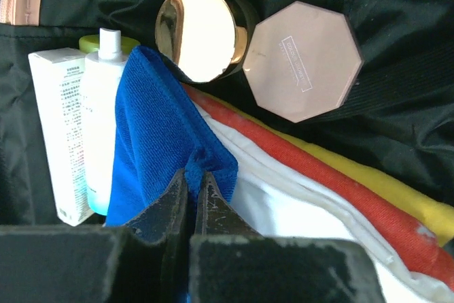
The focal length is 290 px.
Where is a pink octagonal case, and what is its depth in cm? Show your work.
Location: (302, 60)
Edge pixels: (248, 80), (354, 40)
Span in pixels = √((354 − 248)² + (80 − 40)²) = 113 px
Real span ≈ 6.3 cm
Distance from the camera = focal length × real span / span in pixels = 290 × 6.3 / 113 = 16.2 cm
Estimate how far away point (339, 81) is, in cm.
15.9
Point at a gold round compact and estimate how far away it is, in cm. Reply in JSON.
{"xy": [198, 33], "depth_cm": 17.2}
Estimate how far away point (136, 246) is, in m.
0.039
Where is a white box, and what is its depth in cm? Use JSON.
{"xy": [61, 133], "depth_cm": 23.4}
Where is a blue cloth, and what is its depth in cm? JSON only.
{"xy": [154, 126], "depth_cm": 17.2}
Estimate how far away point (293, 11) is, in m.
0.162
